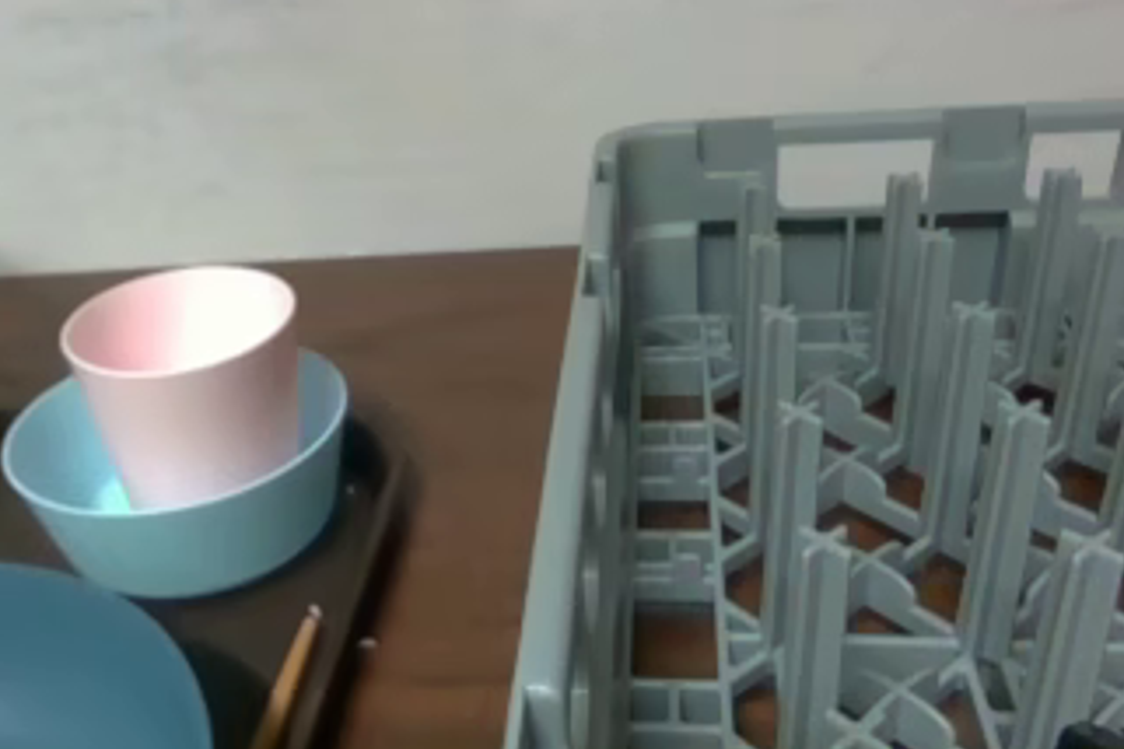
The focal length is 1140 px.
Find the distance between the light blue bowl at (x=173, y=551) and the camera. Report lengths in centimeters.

36.0 cm.

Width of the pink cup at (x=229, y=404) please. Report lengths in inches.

2.6 in.

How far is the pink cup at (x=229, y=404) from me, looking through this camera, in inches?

13.8 in.

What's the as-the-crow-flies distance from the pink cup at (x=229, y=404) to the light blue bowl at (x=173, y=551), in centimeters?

5.1 cm.

